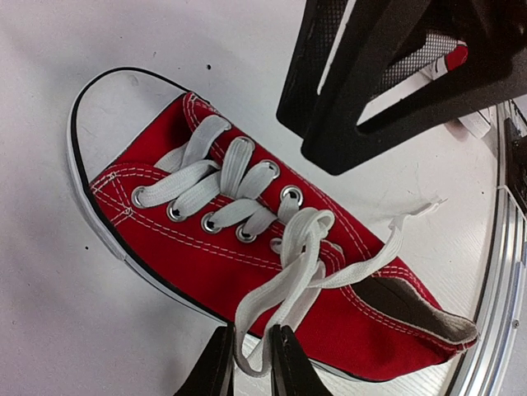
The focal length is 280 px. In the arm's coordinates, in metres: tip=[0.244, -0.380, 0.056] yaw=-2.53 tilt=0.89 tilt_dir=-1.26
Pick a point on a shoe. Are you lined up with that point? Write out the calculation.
Shoe: pixel (187, 200)
Going straight down, the gripper lands at: (224, 324)
Gap right in the picture ≈ -0.027 m
Gap up in the picture ≈ 0.054 m
Picture right, in the arm's axes = (cos(yaw), sin(yaw)) = (cos(-2.53), sin(-2.53)) = (-0.819, -0.574)
Picture up, in the arm's axes = (-sin(yaw), cos(yaw)) = (0.574, -0.819)
Move = gap right × picture right + gap up × picture up = -0.027 × (-0.819, -0.574) + 0.054 × (0.574, -0.819) = (0.053, -0.029) m
New position = tip + move = (0.244, -0.380) + (0.053, -0.029) = (0.297, -0.409) m
Distance to move = √(0.053² + (-0.029)²) = 0.060 m
Lined up (within 0.02 m)? 0.060 ≥ 0.02, so no
